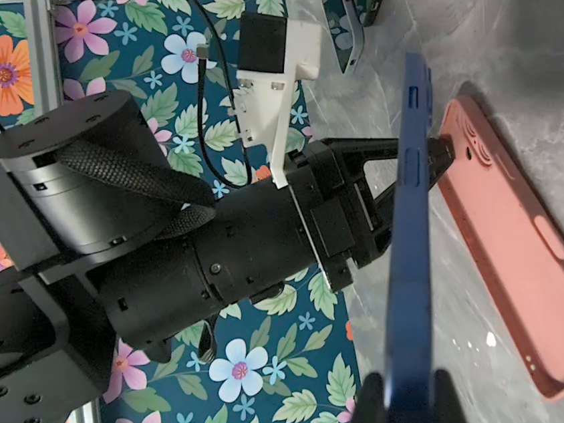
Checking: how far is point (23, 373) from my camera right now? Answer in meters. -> 0.251 meters
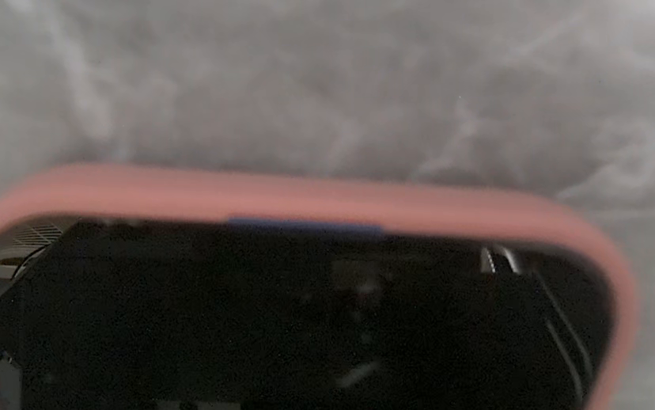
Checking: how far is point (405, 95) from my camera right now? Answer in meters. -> 0.059 meters
